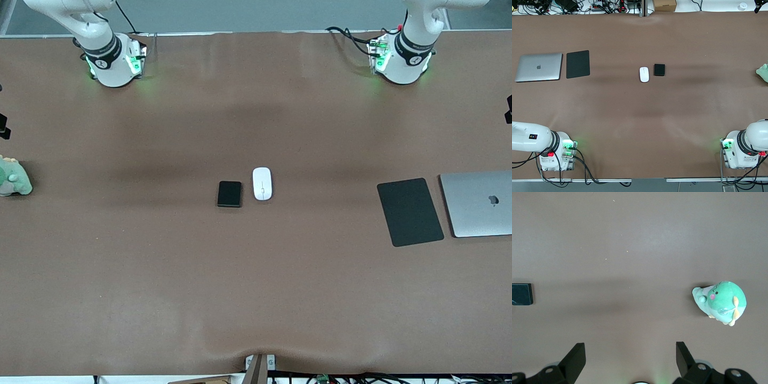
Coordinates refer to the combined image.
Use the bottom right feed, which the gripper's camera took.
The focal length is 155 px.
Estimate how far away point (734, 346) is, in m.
0.653
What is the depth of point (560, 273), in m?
0.577
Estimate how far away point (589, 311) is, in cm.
61.1
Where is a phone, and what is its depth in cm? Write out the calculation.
Pixel: (521, 294)
Edges: (522, 283), (522, 305)
Size in the image = 305 - 283 = 22 px
Physical size ≈ 8.6 cm
Distance = focal length * physical size / size in the image = 155 * 8.6 / 22 = 60.6 cm
